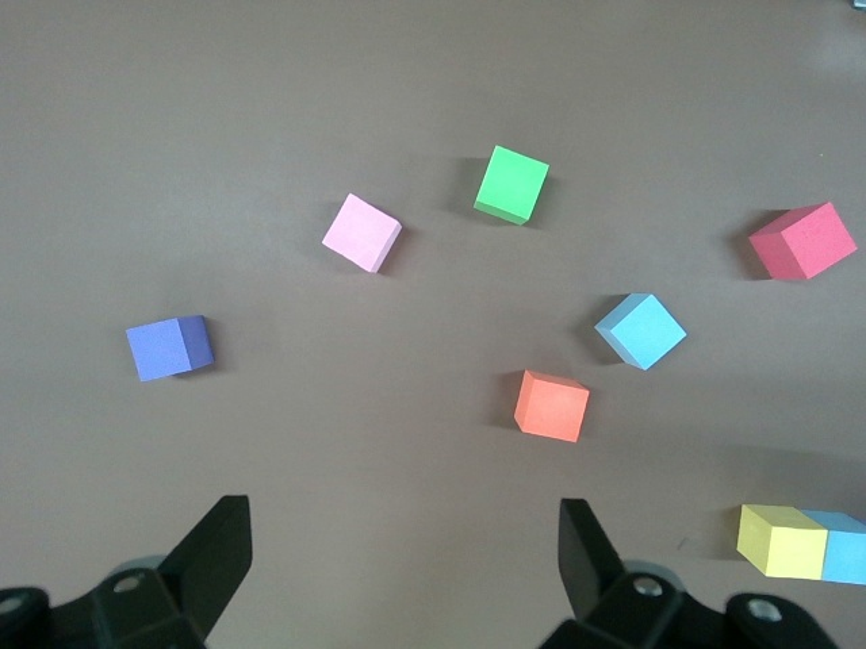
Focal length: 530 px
- How far does the hand need to go straight ahead to be even with the pink cube? Report lengths in metres. Tell me briefly.
- 0.410 m ahead.
- Is the gap between the fingertips and the orange block smaller than 0.2 m?
- No
- How should I move — left/right, up/down — so the gripper aims at the pink cube? Report lengths in metres. Tell me briefly.
- Move the gripper 0.071 m left and 0.129 m up.
